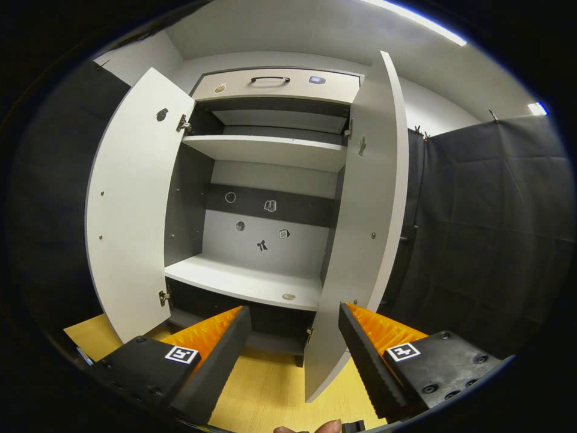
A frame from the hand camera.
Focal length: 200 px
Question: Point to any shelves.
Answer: (247, 282)

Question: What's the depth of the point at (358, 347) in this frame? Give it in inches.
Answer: 3.3

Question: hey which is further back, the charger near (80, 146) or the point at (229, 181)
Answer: can't see any charger

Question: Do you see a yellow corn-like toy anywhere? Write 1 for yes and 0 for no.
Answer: 0

